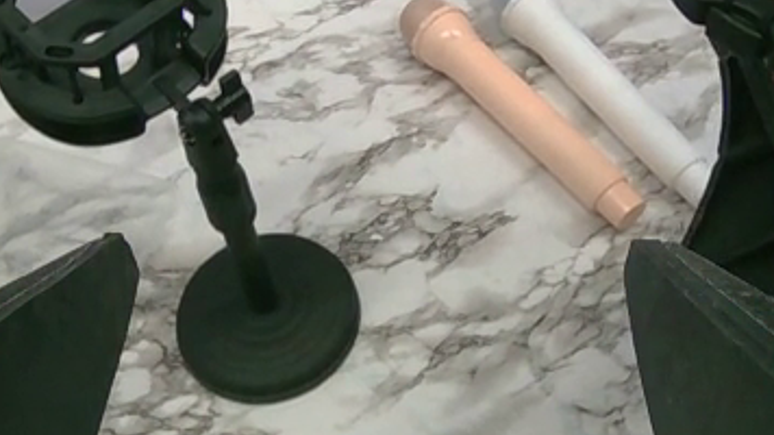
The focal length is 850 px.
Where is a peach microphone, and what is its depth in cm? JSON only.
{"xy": [442, 38], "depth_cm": 61.5}
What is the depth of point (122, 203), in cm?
57.6
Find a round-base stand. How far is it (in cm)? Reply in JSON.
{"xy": [253, 353], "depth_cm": 48.6}
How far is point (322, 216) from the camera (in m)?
0.57
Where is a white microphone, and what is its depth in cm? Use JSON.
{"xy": [529, 9], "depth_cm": 63.3}
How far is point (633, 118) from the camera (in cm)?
57.6
